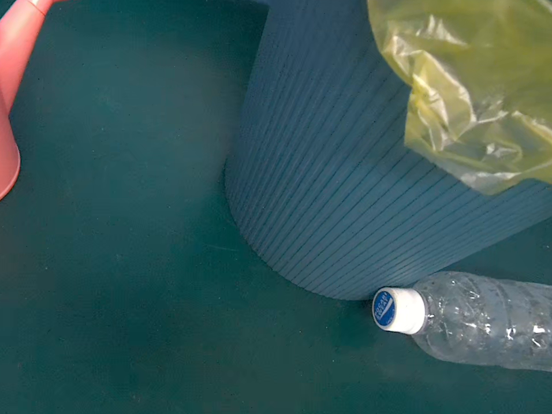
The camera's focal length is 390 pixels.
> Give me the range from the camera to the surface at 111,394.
9 inches.
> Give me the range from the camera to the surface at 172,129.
14 inches.
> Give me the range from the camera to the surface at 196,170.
14 inches.
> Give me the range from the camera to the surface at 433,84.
6 inches.
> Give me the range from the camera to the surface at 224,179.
14 inches.
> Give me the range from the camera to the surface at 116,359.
10 inches.
